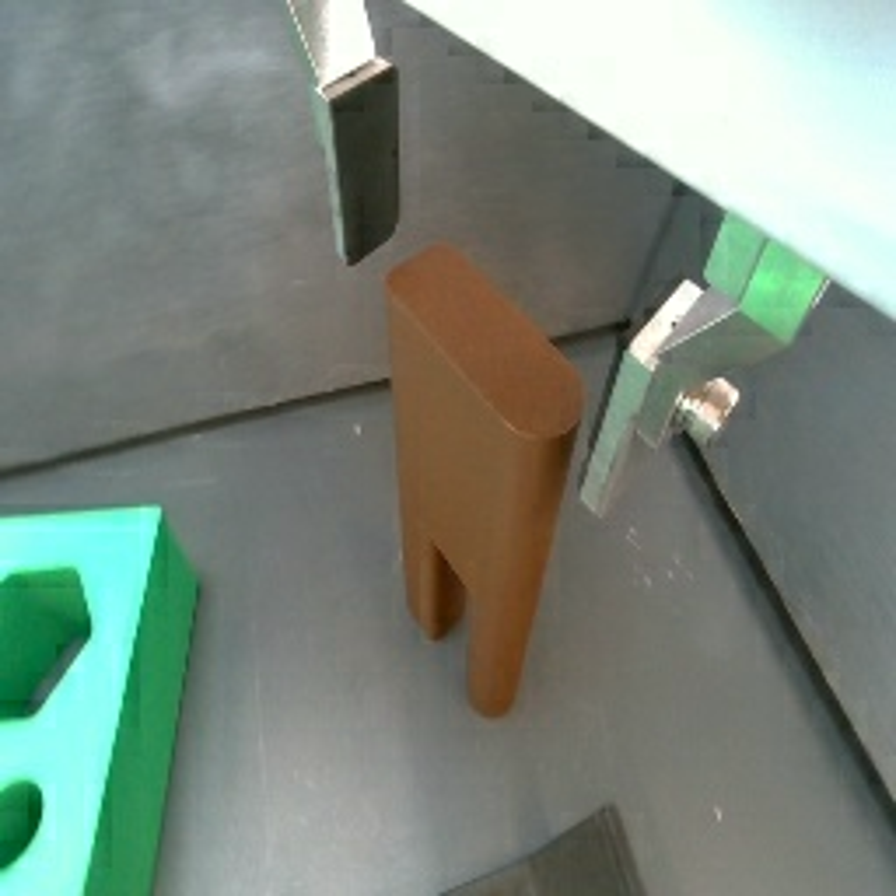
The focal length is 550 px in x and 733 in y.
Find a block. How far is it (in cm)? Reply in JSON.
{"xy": [488, 407], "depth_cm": 13.4}
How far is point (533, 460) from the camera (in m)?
0.133
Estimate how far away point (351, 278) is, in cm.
32.4
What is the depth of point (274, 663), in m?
0.258
